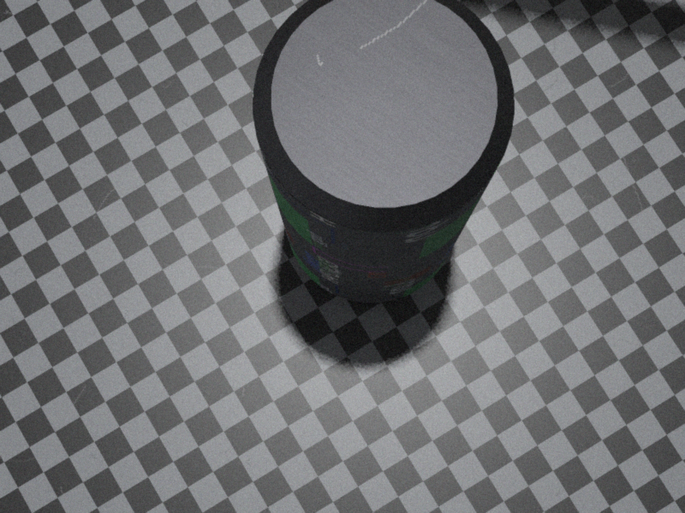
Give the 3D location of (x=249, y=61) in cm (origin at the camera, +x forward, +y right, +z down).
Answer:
(36.7, -3.0, -6.3)

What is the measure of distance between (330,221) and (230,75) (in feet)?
0.50

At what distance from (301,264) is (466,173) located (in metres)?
0.12

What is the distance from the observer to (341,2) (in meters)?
0.23

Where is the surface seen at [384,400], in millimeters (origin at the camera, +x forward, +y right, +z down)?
(350, 13, 44)

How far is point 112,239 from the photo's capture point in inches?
14.10

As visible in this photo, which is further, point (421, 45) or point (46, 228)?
point (46, 228)

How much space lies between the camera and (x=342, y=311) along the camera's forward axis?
0.35 m

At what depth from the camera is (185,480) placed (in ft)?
1.14

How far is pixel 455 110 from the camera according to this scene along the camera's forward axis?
226 millimetres

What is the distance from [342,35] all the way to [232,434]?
159 mm

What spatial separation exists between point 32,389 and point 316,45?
0.571ft

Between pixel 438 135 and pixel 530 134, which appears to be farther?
pixel 530 134

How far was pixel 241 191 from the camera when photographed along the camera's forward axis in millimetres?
360

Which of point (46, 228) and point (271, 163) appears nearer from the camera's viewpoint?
point (271, 163)

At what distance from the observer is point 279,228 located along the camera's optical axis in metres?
0.36

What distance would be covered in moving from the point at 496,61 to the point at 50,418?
0.632 ft

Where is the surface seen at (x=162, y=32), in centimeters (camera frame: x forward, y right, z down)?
(36.8, -5.8, -7.3)

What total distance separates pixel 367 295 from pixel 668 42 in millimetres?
131

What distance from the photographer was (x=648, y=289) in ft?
1.16

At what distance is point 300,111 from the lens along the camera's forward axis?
0.23m
